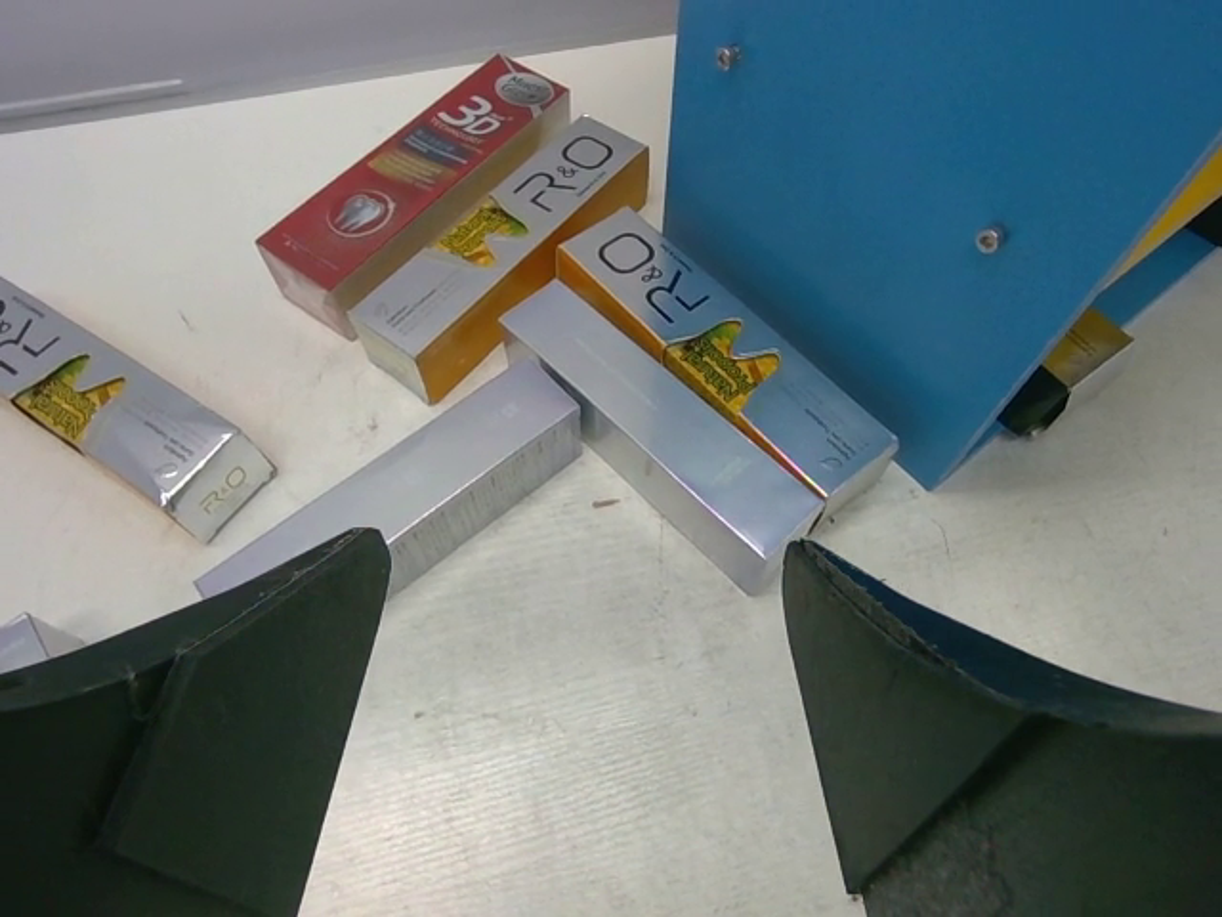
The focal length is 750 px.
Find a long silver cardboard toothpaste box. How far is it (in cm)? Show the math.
Position in the image: (86, 392)
Endpoints: (83, 452), (144, 367)
Span in the image = sqrt((144 - 83)**2 + (452 - 367)**2) = 105 px
True span ~ 4.6 cm
Distance from the camera = focal length * true span / span in the image = 750 * 4.6 / 105 = 32.9 cm
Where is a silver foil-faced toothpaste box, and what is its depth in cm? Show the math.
Position in the image: (430, 491)
Endpoints: (366, 467), (432, 565)
Span in the image = sqrt((432 - 366)**2 + (565 - 467)**2) = 118 px
True span ~ 5.2 cm
Distance from the camera = focal length * true span / span in the image = 750 * 5.2 / 118 = 33.1 cm
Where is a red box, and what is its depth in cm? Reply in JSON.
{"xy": [354, 234], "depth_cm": 38.5}
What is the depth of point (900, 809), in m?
0.09
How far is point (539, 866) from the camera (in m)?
0.28
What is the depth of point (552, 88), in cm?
44.0
